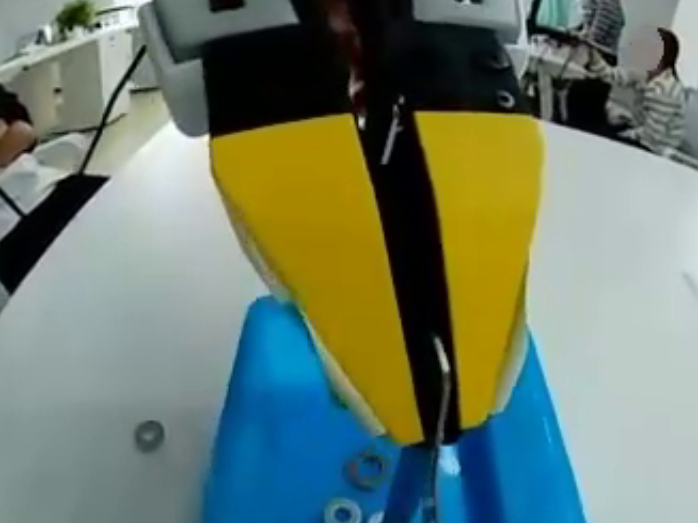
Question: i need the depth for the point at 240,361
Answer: Approximately 16.7 cm.

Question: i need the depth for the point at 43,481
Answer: Approximately 16.1 cm.

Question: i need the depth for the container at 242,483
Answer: Approximately 15.2 cm.

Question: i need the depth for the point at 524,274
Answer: Approximately 6.1 cm.

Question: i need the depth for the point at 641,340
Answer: Approximately 26.7 cm.

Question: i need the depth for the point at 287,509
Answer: Approximately 16.2 cm.

